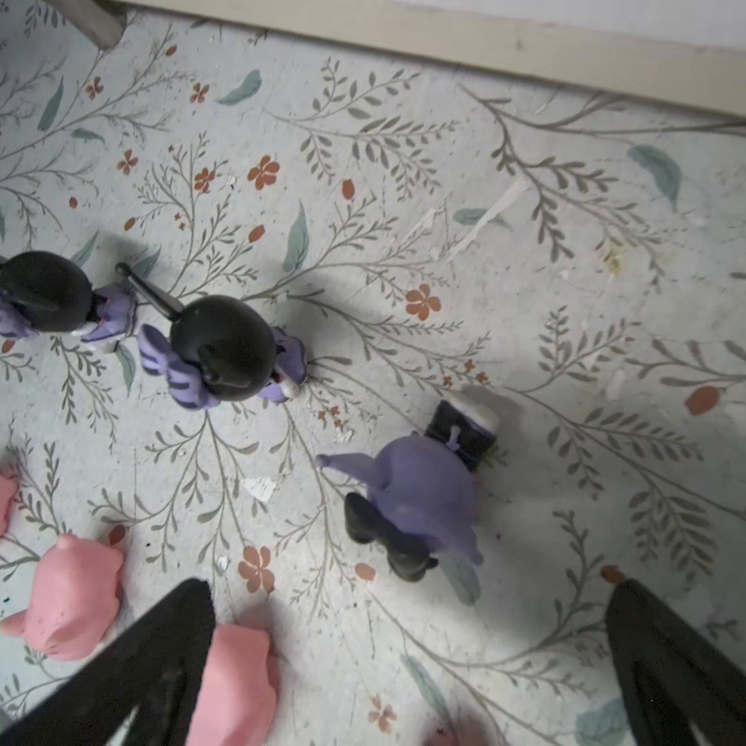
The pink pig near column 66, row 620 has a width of 3.6 centimeters.
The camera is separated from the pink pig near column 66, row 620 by 17.0 centimeters.
